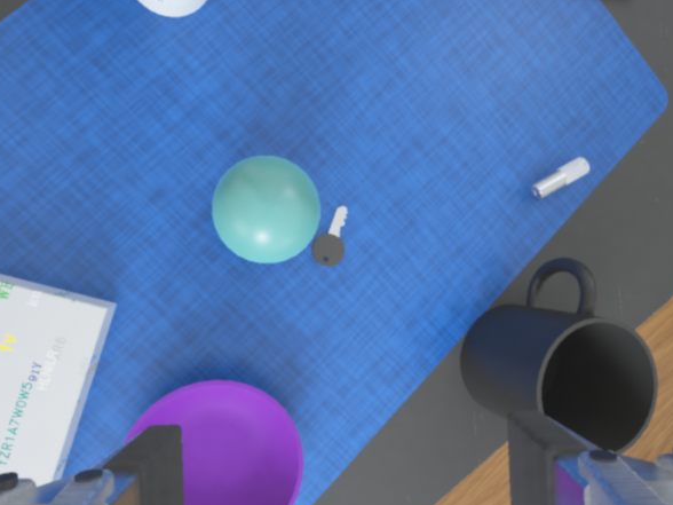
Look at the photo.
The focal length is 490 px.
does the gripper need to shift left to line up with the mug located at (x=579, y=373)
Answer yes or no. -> no
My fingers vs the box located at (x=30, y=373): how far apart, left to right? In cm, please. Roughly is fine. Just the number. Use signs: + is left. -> 18
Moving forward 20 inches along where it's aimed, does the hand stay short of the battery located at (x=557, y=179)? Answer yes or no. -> no
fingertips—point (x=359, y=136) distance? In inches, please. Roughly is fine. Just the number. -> 11
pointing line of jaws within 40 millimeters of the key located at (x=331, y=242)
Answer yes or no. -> no
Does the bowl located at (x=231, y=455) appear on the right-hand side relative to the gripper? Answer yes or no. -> no
